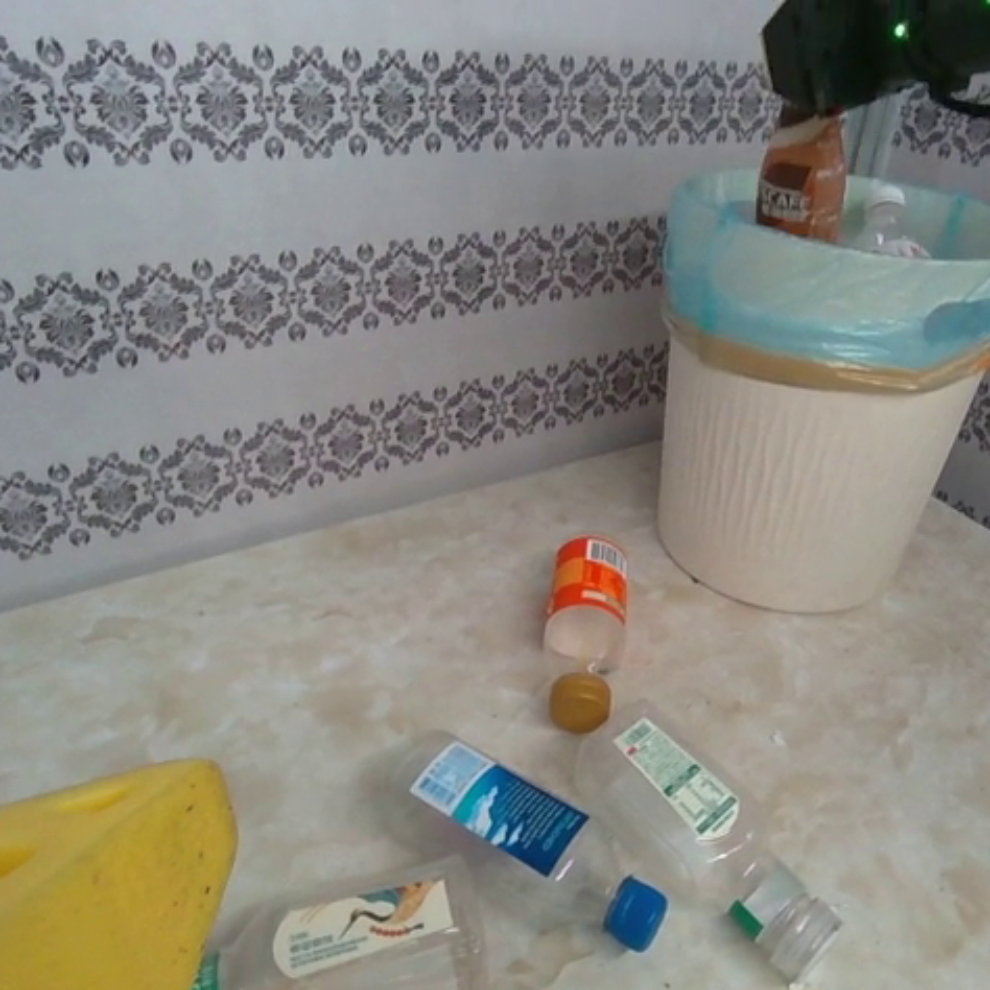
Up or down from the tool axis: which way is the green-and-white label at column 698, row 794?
In gripper coordinates, pointing straight at the green-and-white label at column 698, row 794 requires the gripper to move down.

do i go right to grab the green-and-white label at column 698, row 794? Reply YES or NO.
YES

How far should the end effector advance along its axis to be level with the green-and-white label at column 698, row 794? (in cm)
To be level with the green-and-white label at column 698, row 794, the gripper must still advance 26.1 centimeters.

